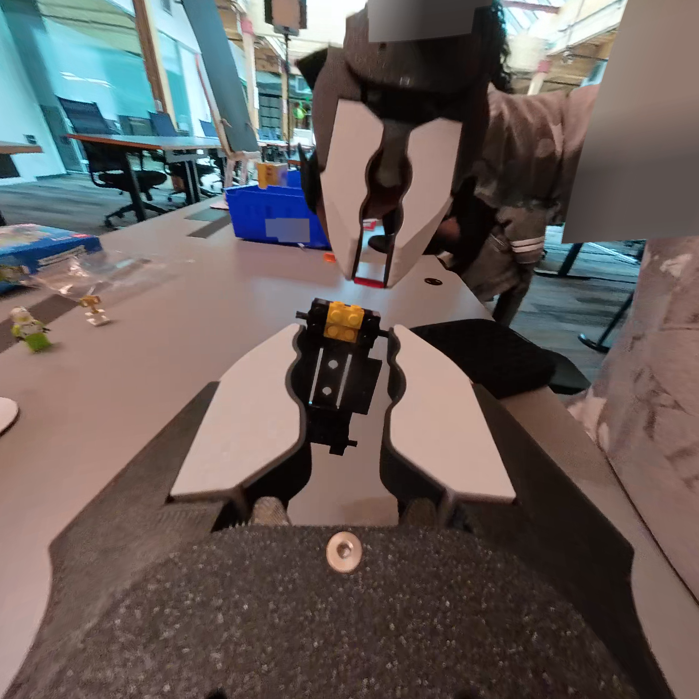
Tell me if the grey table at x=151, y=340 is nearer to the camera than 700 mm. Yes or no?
Yes

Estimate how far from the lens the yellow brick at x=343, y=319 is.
132 mm

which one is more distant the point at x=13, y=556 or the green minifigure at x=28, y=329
The green minifigure at x=28, y=329

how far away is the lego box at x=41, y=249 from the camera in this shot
399 mm

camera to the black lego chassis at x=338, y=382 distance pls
144 mm

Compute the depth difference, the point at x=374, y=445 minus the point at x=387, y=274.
84 mm

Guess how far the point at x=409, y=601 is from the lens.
44 mm

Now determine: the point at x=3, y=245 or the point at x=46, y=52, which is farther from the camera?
The point at x=46, y=52

